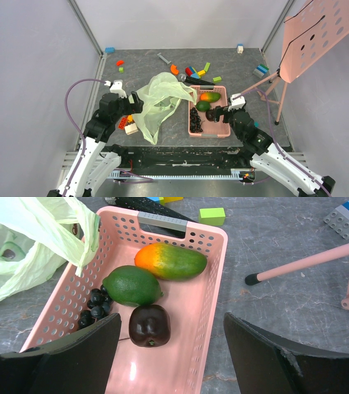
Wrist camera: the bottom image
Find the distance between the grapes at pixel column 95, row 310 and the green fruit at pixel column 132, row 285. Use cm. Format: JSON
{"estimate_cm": 6.8}
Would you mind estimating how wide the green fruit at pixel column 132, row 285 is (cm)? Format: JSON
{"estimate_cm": 7.0}
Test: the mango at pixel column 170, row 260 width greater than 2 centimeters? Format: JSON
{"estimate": true}
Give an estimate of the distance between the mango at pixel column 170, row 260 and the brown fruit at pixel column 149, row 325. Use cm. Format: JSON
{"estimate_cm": 10.9}
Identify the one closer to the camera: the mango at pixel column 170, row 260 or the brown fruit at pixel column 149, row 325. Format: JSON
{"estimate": "brown fruit"}
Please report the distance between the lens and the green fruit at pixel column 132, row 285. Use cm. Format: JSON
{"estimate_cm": 25.7}
